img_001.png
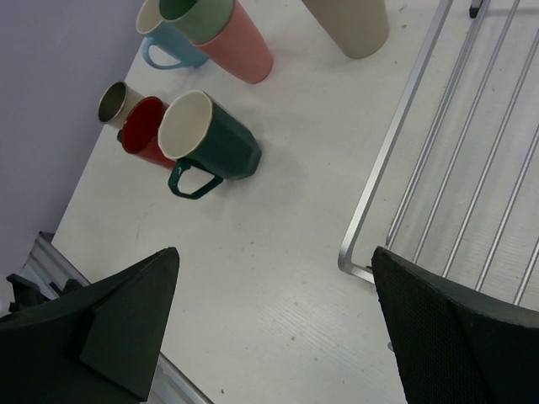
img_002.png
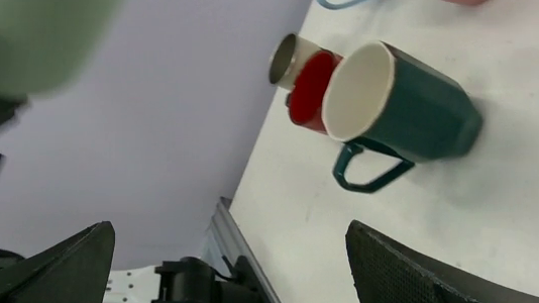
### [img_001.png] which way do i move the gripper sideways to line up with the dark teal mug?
left

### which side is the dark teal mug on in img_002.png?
right

